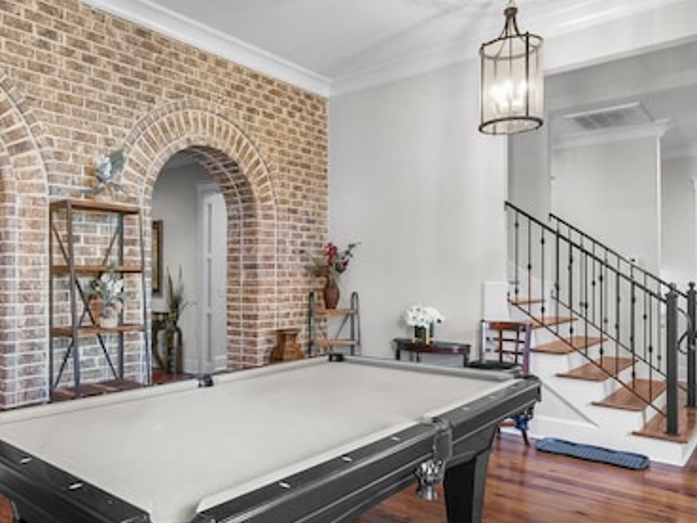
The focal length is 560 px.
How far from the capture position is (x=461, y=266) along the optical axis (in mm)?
4732

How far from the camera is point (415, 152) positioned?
4948mm

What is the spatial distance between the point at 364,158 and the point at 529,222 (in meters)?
1.67

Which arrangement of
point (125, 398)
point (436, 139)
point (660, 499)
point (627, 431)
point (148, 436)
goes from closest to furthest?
point (148, 436) < point (125, 398) < point (660, 499) < point (627, 431) < point (436, 139)

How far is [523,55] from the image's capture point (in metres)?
3.40

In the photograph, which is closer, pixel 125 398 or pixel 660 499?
pixel 125 398

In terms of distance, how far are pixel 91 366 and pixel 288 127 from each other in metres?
2.76

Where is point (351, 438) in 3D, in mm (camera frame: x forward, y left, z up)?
(1643, 1, -520)

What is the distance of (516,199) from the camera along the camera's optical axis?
5.83 meters

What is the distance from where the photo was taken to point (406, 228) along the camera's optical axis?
4995 millimetres

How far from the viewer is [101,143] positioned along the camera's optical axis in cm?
348

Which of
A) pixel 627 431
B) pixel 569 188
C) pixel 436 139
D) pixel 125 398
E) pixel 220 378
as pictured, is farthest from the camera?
pixel 569 188

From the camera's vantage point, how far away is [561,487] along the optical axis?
132 inches

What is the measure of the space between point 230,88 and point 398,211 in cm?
179

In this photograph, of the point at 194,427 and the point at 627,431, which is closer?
the point at 194,427

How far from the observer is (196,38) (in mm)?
4141

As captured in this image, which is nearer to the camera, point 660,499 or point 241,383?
point 241,383

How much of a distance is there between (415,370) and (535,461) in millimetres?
1453

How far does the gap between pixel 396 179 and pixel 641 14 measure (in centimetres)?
200

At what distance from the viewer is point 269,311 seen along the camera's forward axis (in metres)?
4.77

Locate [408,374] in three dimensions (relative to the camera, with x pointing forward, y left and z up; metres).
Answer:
(2.82, -0.27, -0.56)

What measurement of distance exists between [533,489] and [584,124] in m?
4.15

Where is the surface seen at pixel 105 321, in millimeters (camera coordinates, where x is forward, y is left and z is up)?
(3288, 1536, -375)
